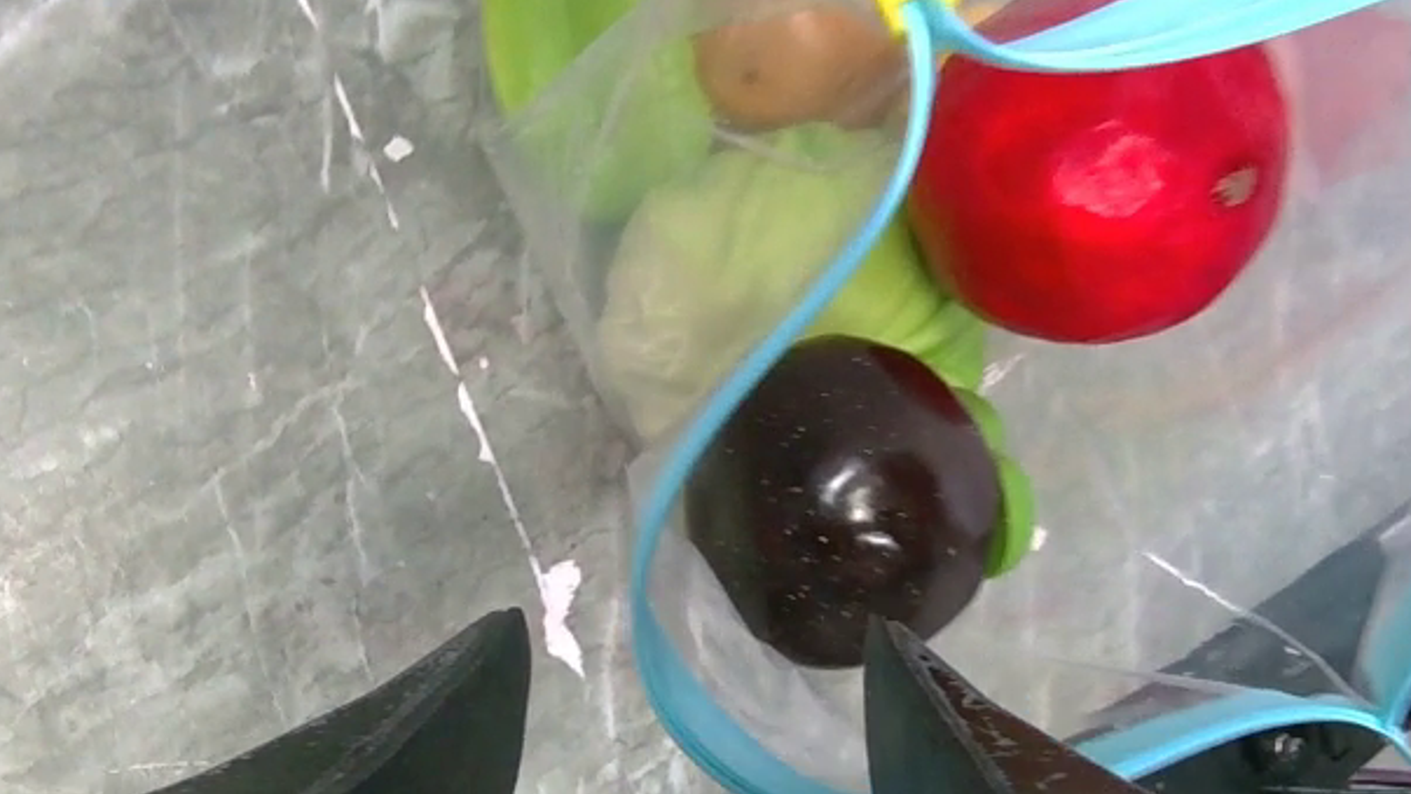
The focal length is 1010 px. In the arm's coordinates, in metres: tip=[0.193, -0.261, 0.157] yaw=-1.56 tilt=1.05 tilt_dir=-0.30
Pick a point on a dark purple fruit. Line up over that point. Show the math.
Dark purple fruit: pixel (845, 483)
Spot straight below the gripper: (469, 619)
Offset right in the picture ≈ 0.032 m
Offset up in the picture ≈ 0.026 m
Picture right, in the arm's axes = (cos(yaw), sin(yaw)) = (cos(-1.56), sin(-1.56)) = (0.011, -1.000)
Picture up, in the arm's axes = (-sin(yaw), cos(yaw)) = (1.000, 0.011)
Move = offset right · picture right + offset up · picture up = 0.032 · (0.011, -1.000) + 0.026 · (1.000, 0.011) = (0.026, -0.032) m
New position = tip + move = (0.193, -0.261) + (0.026, -0.032) = (0.219, -0.293) m
Length of the move = √(0.026² + (-0.032)²) = 0.041 m
Lined up already (within 0.02 m)? 0.041 ≥ 0.02, so no
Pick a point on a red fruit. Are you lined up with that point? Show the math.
Red fruit: pixel (1100, 179)
Spot straight below the gripper: (469, 619)
Offset right in the picture ≈ 0.073 m
Offset up in the picture ≈ 0.080 m
Picture right, in the arm's axes = (cos(yaw), sin(yaw)) = (cos(-1.56), sin(-1.56)) = (0.011, -1.000)
Picture up, in the arm's axes = (-sin(yaw), cos(yaw)) = (1.000, 0.011)
Move = offset right · picture right + offset up · picture up = 0.073 · (0.011, -1.000) + 0.080 · (1.000, 0.011) = (0.081, -0.072) m
New position = tip + move = (0.193, -0.261) + (0.081, -0.072) = (0.274, -0.333) m
Length of the move = √(0.081² + (-0.072)²) = 0.108 m
Lined up (within 0.02 m)? 0.108 ≥ 0.02, so no
